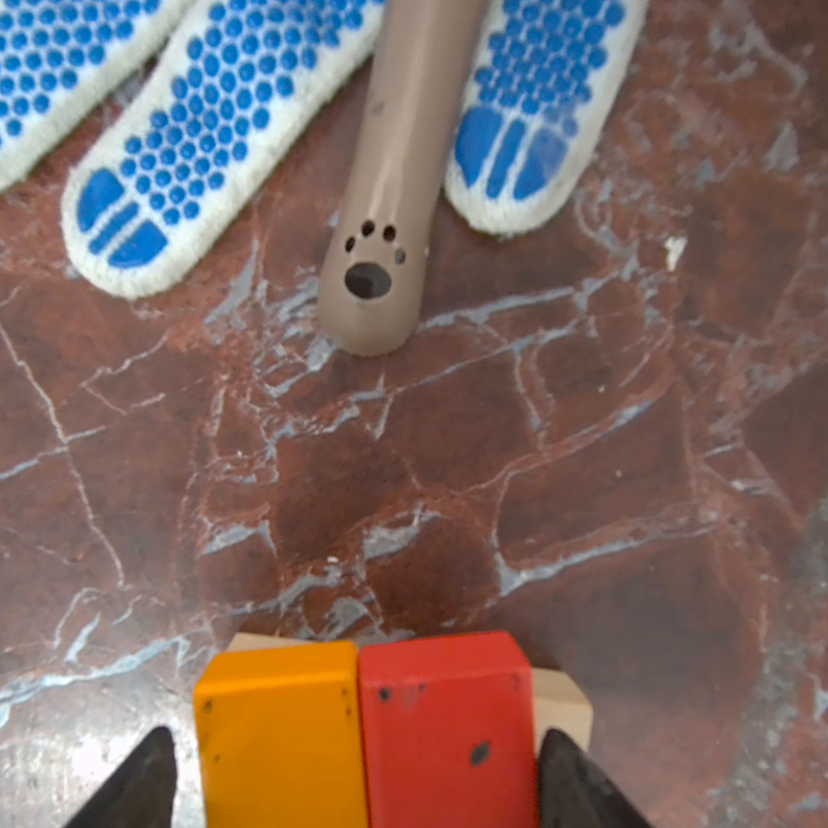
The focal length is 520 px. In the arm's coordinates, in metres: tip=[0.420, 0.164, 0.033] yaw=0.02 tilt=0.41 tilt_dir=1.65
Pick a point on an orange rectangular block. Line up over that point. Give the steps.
Orange rectangular block: at (279, 734)
Where the gripper would land: (344, 752)
Error right in the image ≈ -0.011 m
Error up in the image ≈ 0.006 m
Image right, in the arm's axes = (cos(yaw), sin(yaw)) = (cos(0.02), sin(0.02)) = (1.000, 0.020)
Image up, in the arm's axes = (-sin(yaw), cos(yaw)) = (-0.020, 1.000)
Move = error right · image right + error up · image up = -0.011 · (1.000, 0.020) + 0.006 · (-0.020, 1.000) = (-0.011, 0.006) m
New position = tip + move = (0.420, 0.164) + (-0.011, 0.006) = (0.409, 0.170) m
Distance to move = √((-0.011)² + 0.006²) = 0.013 m
Lined up before moving (within 0.02 m)? 0.013 < 0.02, so yes
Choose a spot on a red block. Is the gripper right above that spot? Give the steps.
Red block: at (442, 690)
Where the gripper would land: (344, 752)
Error right in the image ≈ 0.016 m
Error up in the image ≈ 0.014 m
Image right, in the arm's axes = (cos(yaw), sin(yaw)) = (cos(0.02), sin(0.02)) = (1.000, 0.020)
Image up, in the arm's axes = (-sin(yaw), cos(yaw)) = (-0.020, 1.000)
Move = error right · image right + error up · image up = 0.016 · (1.000, 0.020) + 0.014 · (-0.020, 1.000) = (0.016, 0.014) m
New position = tip + move = (0.420, 0.164) + (0.016, 0.014) = (0.436, 0.178) m
Distance to move = √(0.016² + 0.014²) = 0.021 m
Lined up (within 0.02 m)? 0.021 ≥ 0.02, so no
